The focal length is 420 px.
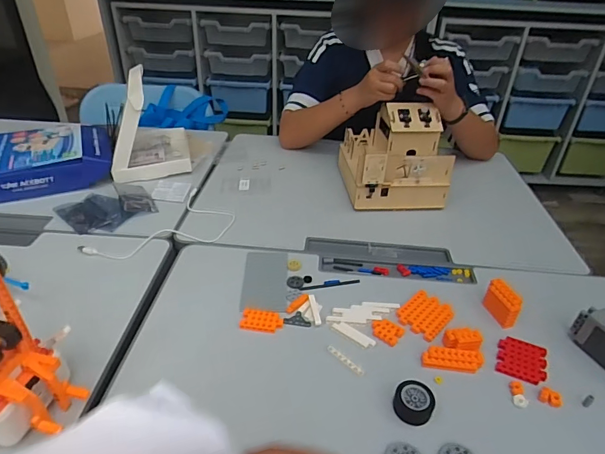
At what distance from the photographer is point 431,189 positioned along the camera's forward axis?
2.640 ft

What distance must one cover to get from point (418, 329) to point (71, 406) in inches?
16.58

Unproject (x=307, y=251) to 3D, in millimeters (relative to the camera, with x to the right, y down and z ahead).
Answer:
(8, 41, 708)

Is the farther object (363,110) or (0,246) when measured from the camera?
(363,110)

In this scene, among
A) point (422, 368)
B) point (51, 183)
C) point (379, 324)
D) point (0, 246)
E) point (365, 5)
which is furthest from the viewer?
point (365, 5)

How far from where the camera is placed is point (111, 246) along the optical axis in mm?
676

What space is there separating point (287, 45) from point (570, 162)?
150.1 cm

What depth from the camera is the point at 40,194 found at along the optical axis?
0.791 m

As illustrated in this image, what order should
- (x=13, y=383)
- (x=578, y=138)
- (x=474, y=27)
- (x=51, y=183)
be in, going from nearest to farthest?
(x=13, y=383) → (x=51, y=183) → (x=474, y=27) → (x=578, y=138)

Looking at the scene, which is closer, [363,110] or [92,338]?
[92,338]

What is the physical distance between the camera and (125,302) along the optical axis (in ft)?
1.937

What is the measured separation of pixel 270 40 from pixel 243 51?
0.437ft

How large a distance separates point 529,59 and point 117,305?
1.920 m

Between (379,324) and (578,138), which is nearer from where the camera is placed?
(379,324)

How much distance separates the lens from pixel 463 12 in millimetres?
1883

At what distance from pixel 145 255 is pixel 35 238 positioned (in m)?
0.199

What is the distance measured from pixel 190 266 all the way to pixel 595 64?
205.2 centimetres

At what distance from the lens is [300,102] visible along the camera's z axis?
99.5 centimetres

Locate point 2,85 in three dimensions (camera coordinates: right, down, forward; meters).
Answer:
(-1.166, -0.552, 1.638)

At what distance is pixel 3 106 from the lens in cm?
167.2

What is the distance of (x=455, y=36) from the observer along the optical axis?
1776 millimetres

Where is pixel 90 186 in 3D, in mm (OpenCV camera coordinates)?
(-415, -78, 824)

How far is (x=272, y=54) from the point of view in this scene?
1875 mm
